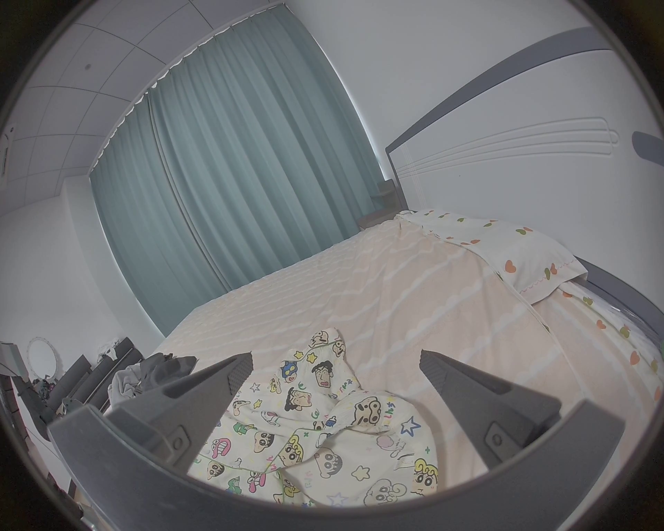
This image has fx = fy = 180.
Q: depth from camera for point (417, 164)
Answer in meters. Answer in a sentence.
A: From where the picture was taken, point (417, 164) is about 0.736 meters away.
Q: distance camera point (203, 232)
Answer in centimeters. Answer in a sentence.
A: From the viewpoint of this photo, point (203, 232) is 143.5 centimeters away.
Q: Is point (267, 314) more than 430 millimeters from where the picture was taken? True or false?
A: True
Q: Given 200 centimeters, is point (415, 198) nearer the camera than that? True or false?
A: True
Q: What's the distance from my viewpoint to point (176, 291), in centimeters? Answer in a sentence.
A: From the viewpoint of this photo, point (176, 291) is 168.4 centimeters away.
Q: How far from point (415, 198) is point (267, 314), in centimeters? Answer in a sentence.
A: distance from point (267, 314) to point (415, 198) is roughly 97.3 centimeters
